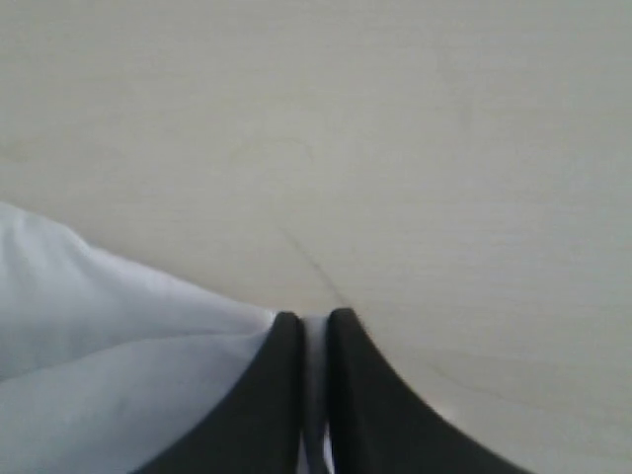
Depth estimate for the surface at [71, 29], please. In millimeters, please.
around 143 mm

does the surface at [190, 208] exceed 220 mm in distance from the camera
no

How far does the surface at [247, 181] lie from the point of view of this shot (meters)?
around 0.140 m

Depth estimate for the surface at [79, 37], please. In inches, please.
around 5.6 in

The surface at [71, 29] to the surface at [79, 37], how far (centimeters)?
around 0.3 cm

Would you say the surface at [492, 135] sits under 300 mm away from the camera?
yes

